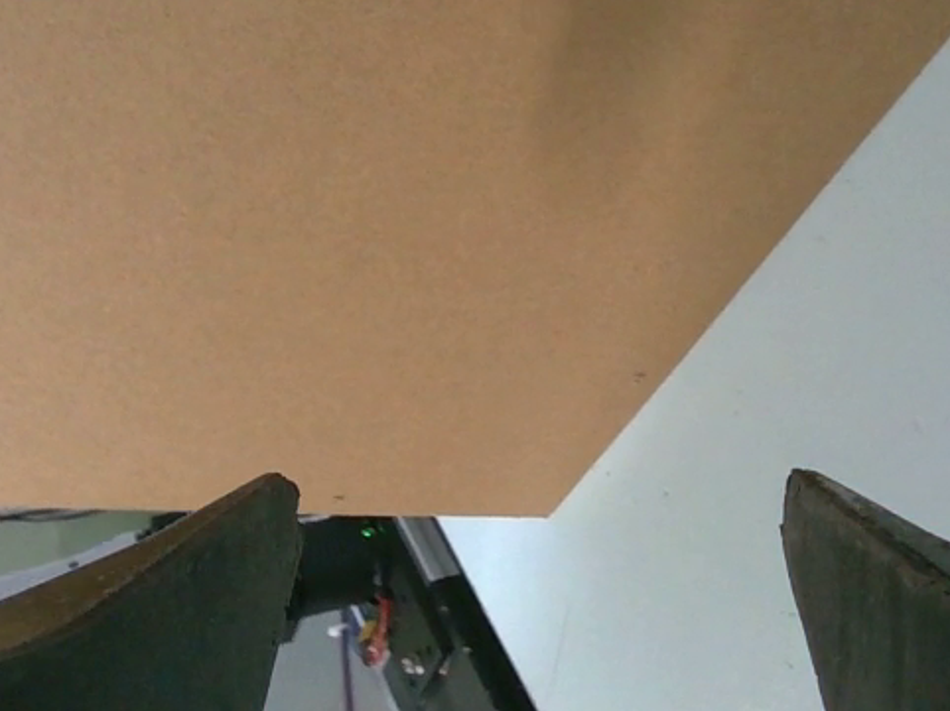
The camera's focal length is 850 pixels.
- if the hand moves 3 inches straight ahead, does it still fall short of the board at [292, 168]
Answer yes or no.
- Yes
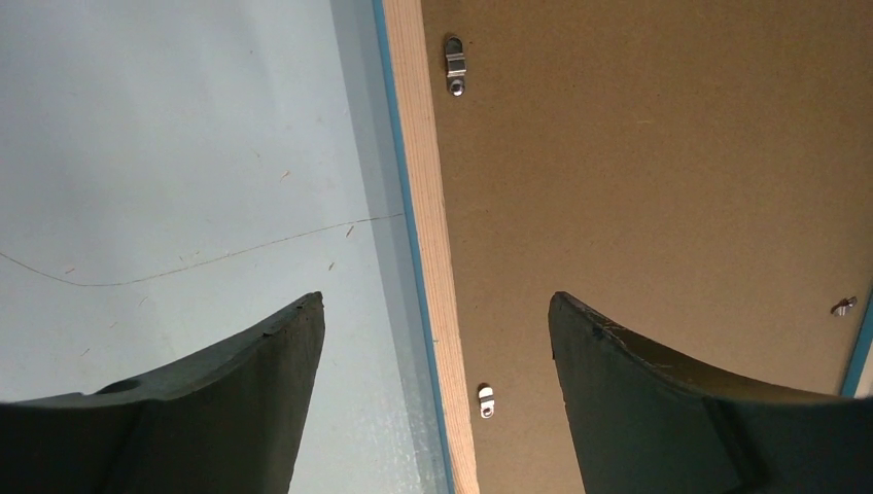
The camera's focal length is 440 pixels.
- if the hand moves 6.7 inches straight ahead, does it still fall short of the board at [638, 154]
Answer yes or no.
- No
